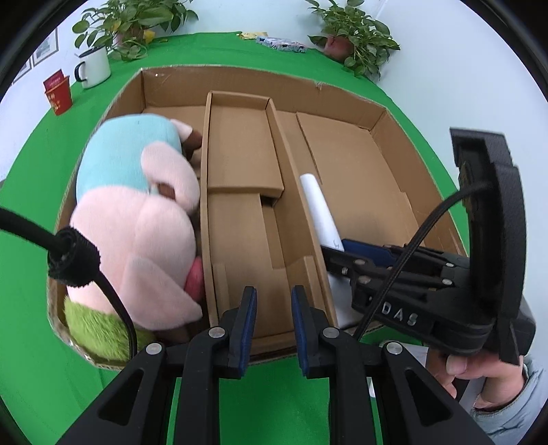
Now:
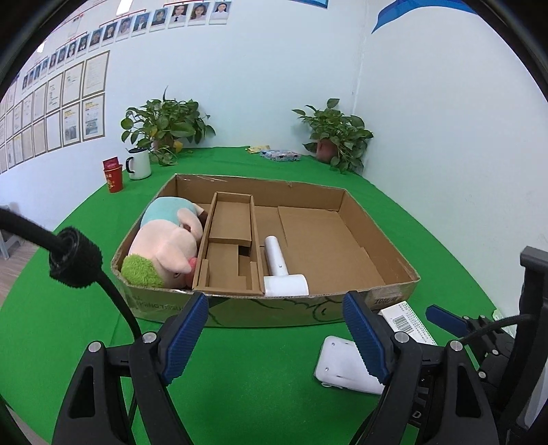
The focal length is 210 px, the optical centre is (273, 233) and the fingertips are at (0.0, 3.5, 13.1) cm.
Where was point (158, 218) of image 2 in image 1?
[103, 183]
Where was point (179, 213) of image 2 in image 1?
[147, 160]
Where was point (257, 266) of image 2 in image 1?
[315, 262]
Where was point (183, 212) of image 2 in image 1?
[153, 154]
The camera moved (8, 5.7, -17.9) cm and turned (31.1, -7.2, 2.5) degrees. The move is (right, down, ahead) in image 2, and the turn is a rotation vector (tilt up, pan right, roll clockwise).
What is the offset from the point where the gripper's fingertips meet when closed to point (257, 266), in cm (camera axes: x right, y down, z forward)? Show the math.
Match in image 1: (315, 262)
Lens distortion: small
Corrected for the turn = (315, 262) rotated by (-31.1, 7.2, -2.5) degrees = (365, 404)
Disparity in y = 404 - 266 = 138 px
Pixels from centre = 404 - 233 = 171 px
Depth = (focal length * move down - pixels from centre * move ahead) / disparity = (210 * 5.7 - 171 * (-17.9)) / 138 = (1197 - (-3060.9)) / 138 = 4257.9 / 138 = 30.9 cm
Right of the camera: about -2.5 cm
Down from the camera: about 4.9 cm
From the fingertips = (right, down, depth) - fingertips = (-2.5, 4.9, 30.9) - (0.0, 3.5, 13.1) = (-2.5, 1.4, 17.8) cm
Between the fingers? no
